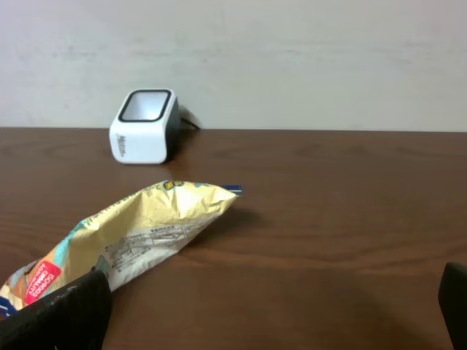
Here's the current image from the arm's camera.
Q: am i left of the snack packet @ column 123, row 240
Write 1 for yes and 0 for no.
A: 0
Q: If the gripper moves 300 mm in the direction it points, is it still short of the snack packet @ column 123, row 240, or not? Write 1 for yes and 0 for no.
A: 0
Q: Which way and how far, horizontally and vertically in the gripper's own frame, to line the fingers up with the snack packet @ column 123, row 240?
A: left: 126 mm, then down: 94 mm
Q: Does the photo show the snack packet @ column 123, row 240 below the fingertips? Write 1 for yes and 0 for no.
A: 0
